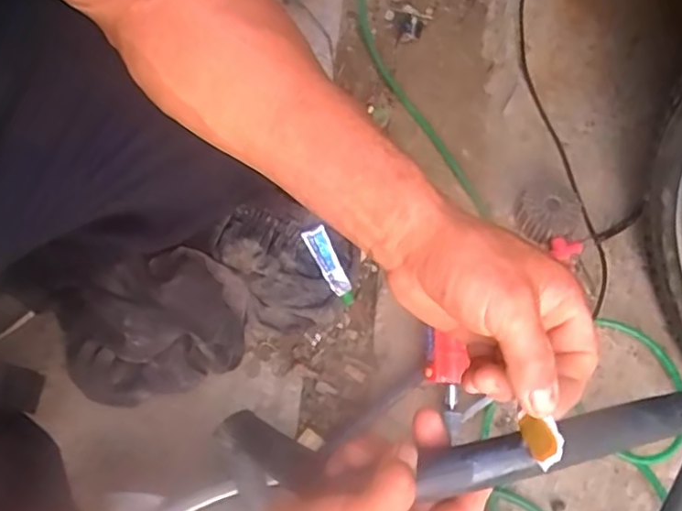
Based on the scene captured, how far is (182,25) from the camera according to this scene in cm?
37.9

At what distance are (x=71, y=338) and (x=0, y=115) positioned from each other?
13.72 inches

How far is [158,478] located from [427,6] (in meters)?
0.735

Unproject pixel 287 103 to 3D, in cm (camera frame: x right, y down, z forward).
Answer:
(-3.1, -8.9, 37.4)

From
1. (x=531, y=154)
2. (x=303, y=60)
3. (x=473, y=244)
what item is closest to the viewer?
(x=473, y=244)

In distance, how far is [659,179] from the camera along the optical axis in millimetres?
702

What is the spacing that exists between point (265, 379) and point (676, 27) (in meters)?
0.720

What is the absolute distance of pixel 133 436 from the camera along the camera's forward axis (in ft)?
2.323

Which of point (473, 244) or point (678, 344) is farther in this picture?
point (678, 344)

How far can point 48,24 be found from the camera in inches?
16.34

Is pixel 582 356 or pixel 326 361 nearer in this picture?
pixel 582 356

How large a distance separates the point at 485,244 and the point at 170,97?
8.29 inches

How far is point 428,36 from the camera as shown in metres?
0.929

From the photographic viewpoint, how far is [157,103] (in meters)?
0.406

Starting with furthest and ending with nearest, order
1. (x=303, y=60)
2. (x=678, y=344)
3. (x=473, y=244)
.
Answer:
(x=678, y=344) > (x=303, y=60) > (x=473, y=244)

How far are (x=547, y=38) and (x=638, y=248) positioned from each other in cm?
32.7

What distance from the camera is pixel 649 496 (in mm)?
687

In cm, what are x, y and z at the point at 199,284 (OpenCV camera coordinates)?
(-15.0, 3.0, 67.2)

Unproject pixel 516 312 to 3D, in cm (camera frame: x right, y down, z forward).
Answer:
(8.7, 2.8, 31.7)

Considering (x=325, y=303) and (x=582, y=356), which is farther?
(x=325, y=303)

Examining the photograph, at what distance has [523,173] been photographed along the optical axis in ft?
2.732

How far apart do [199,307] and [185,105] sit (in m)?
0.323

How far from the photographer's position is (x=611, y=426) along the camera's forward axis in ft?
1.246
